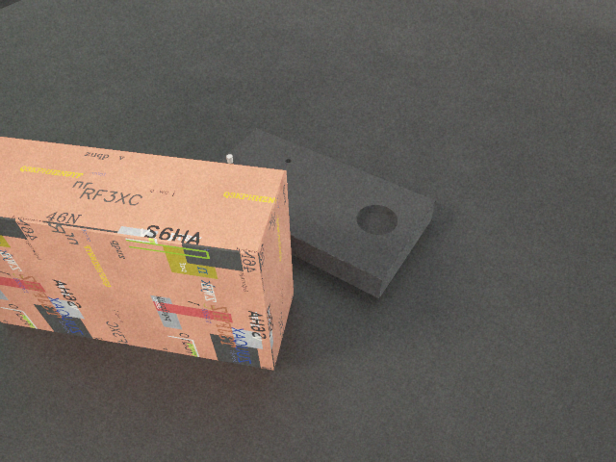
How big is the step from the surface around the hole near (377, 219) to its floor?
0.9 centimetres
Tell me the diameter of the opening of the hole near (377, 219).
3.2 centimetres
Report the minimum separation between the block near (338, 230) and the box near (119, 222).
3.0 centimetres
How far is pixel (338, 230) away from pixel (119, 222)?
17.4 centimetres
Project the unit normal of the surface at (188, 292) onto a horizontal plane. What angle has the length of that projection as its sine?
90°
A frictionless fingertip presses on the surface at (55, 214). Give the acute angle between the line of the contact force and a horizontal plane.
90°
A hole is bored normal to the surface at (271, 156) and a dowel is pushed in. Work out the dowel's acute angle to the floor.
90°
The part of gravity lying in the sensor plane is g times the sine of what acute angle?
42°
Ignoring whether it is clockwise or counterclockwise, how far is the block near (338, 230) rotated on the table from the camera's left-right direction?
33°
